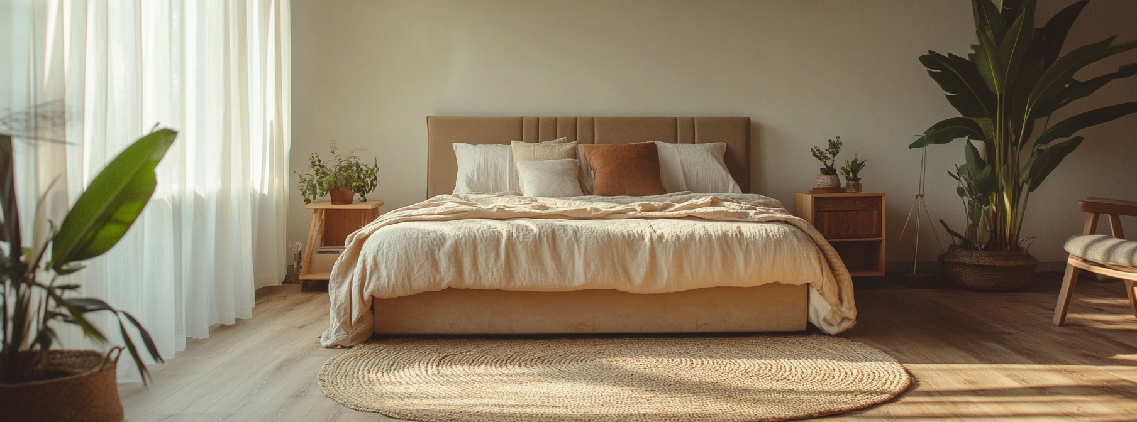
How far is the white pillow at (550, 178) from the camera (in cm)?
394.5
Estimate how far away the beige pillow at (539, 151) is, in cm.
420.7
